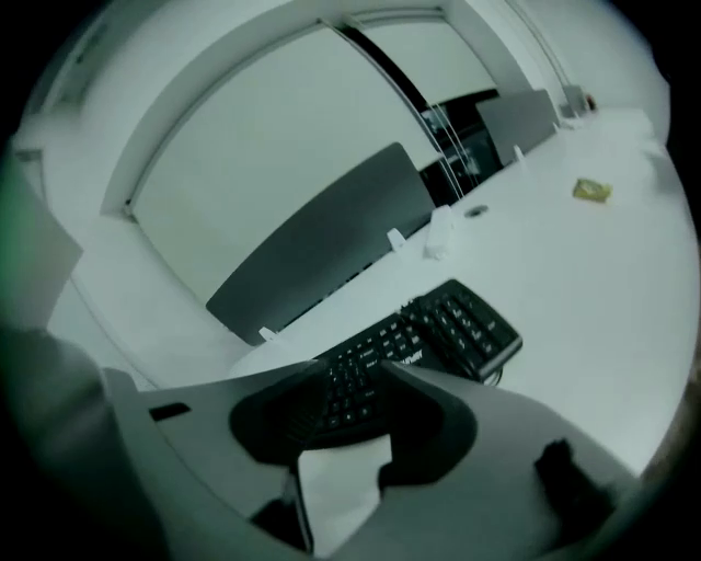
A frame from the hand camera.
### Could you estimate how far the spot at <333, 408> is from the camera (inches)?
6.8 in

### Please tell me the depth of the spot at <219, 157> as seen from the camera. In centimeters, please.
43.0 cm

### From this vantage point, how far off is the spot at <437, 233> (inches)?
13.7 in

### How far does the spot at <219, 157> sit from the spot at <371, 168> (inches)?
22.6 in

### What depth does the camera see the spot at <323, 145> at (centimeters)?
48.8 cm

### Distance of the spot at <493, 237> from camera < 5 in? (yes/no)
no

